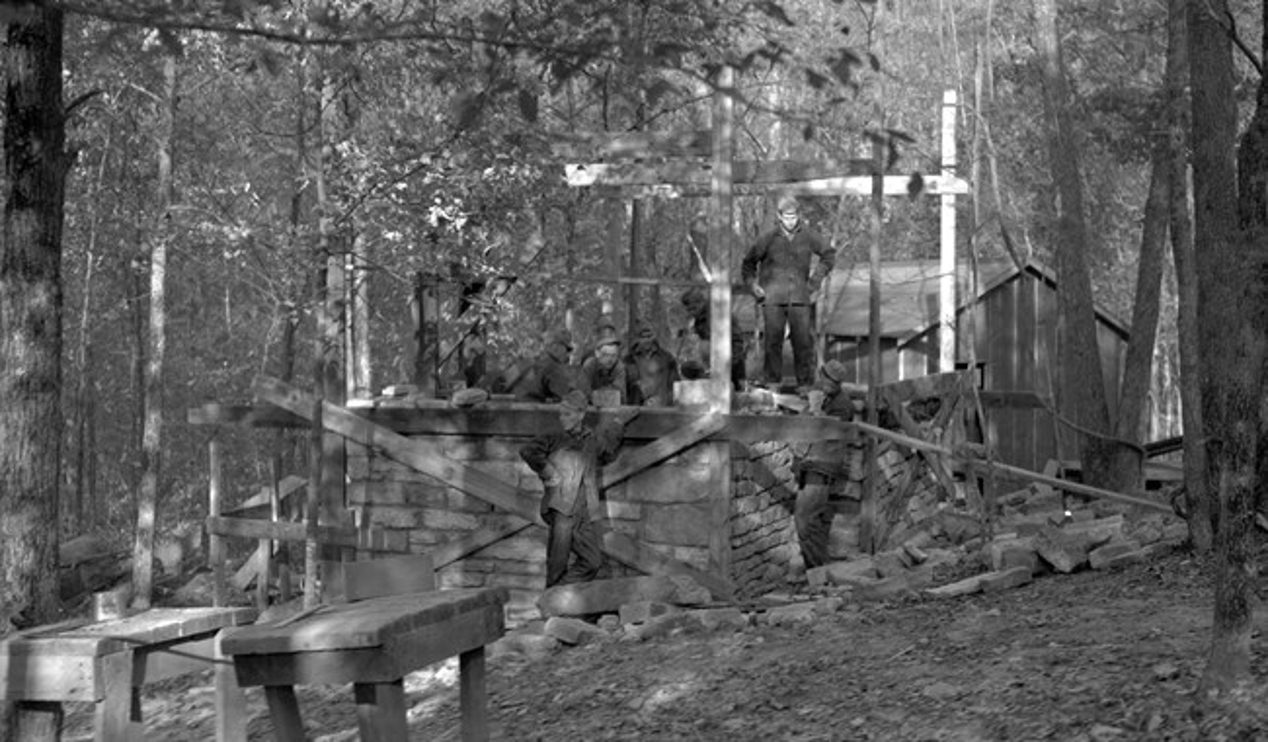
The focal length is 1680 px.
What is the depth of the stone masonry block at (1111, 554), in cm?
1163.3
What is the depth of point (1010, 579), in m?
11.352
